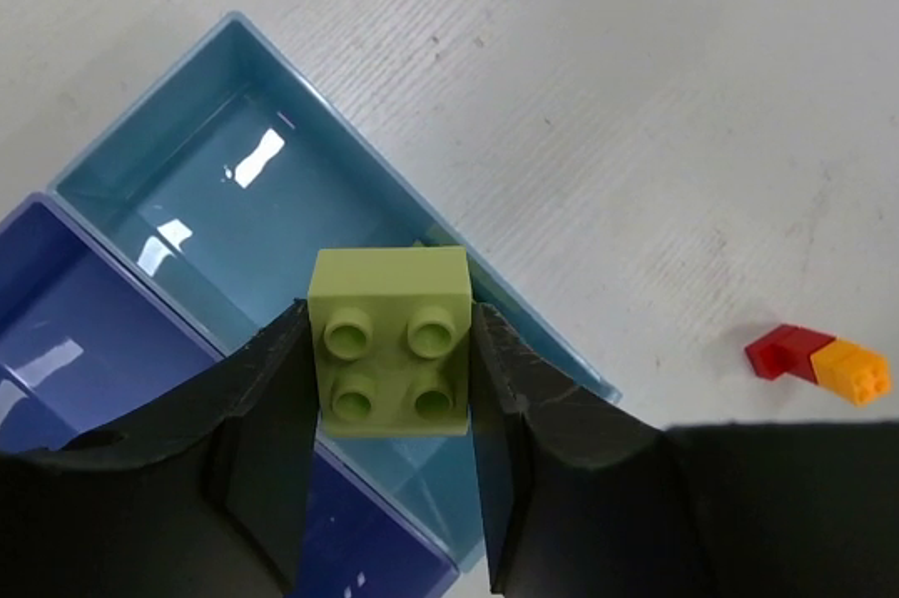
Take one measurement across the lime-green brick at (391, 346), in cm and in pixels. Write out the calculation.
Physical span: about 4.0 cm
Endpoints: (388, 247), (395, 436)
Apparent span = sqrt((395 - 388)^2 + (436 - 247)^2) = 189 px
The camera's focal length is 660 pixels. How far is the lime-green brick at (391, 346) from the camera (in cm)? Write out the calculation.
Distance = focal length * physical span / apparent span = 660 * 4.0 / 189 = 14.0 cm
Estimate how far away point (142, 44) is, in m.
0.250
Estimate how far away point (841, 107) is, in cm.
30.5
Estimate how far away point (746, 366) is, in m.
0.298
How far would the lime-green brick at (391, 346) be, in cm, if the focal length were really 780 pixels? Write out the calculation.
Distance = focal length * physical span / apparent span = 780 * 4.0 / 189 = 16.5 cm
